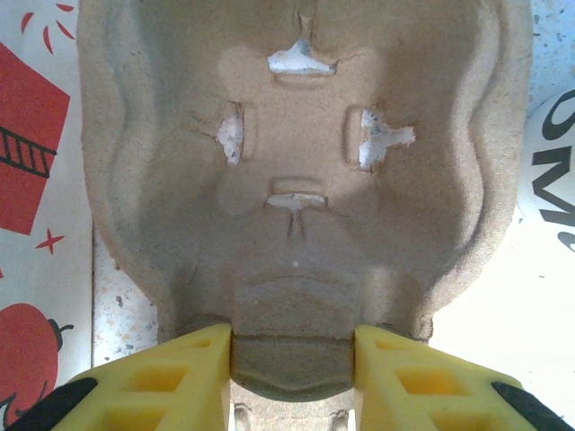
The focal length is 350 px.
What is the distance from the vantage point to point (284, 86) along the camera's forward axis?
0.118 m

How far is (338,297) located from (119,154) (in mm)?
62

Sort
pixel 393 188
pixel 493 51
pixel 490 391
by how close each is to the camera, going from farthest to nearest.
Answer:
pixel 393 188 → pixel 493 51 → pixel 490 391

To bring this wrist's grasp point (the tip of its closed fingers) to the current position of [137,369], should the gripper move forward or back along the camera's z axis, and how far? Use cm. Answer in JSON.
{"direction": "back", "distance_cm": 2.4}

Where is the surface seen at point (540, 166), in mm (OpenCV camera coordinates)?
(78, -15, 107)

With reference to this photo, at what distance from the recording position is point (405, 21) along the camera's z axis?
96 millimetres

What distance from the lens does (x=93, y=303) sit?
130 mm

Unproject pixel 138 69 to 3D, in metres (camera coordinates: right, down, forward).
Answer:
(-0.035, -0.034, 0.081)

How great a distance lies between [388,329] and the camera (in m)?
0.091

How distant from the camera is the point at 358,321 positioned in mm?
88

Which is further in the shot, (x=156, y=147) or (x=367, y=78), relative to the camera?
(x=367, y=78)

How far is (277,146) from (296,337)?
6.4 cm

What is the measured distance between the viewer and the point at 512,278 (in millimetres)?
128

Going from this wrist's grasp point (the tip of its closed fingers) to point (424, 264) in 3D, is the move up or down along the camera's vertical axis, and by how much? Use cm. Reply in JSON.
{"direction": "up", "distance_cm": 2.2}

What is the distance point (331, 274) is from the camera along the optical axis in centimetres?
8.5

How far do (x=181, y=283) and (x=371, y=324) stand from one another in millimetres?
50

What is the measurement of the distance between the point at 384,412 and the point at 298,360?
26 mm

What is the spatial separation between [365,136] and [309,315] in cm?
6.9

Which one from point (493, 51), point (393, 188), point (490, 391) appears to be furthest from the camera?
point (393, 188)

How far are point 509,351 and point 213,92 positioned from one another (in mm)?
141

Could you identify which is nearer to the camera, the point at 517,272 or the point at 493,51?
the point at 493,51

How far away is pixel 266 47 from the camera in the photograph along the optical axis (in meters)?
0.113

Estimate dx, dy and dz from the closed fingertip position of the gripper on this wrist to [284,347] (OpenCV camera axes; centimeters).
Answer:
(-0.2, -0.2, -0.8)

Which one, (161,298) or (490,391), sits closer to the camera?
(490,391)

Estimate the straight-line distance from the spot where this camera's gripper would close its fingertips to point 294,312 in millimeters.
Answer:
14

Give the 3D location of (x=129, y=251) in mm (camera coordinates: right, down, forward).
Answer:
(-38, 9, 84)

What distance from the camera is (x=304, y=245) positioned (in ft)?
0.299
